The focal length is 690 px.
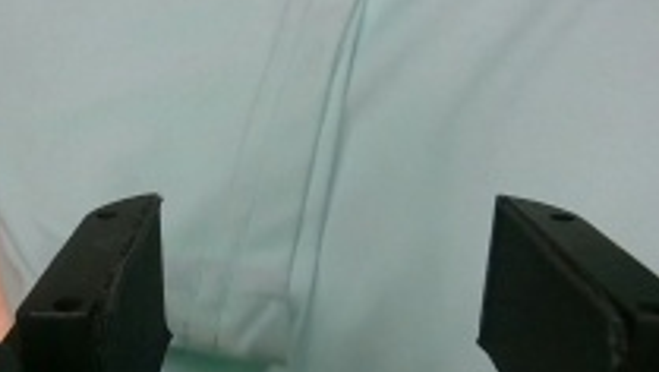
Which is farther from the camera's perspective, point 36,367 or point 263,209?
point 263,209

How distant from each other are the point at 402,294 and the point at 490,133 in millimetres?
49

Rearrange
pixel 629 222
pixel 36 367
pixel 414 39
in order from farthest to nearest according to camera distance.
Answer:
pixel 414 39 > pixel 629 222 > pixel 36 367

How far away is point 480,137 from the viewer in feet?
0.571

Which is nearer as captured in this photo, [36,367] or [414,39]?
[36,367]

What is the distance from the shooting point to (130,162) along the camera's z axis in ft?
0.539

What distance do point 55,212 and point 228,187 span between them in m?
0.041

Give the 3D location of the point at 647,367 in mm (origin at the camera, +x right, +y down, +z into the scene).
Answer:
(32, 18, 70)

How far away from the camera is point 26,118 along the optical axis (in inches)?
6.64

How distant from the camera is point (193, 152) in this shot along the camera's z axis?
16.7cm

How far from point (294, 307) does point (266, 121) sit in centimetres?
5.0

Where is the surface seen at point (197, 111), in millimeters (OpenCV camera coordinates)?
(-34, -19, 173)

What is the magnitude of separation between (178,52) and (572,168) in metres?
0.104

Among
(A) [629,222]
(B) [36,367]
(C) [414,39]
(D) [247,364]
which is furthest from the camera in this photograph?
(C) [414,39]

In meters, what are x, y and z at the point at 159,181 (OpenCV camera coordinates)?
(-0.041, -0.001, 0.162)

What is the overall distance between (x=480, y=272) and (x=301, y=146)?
0.052 meters

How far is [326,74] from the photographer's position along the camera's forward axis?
18.1 cm

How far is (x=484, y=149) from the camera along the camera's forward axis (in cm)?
17.2

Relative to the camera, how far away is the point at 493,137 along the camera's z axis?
174mm

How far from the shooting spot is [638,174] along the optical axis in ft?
0.562

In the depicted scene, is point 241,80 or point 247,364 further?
point 241,80

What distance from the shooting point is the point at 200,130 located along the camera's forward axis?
0.170 meters
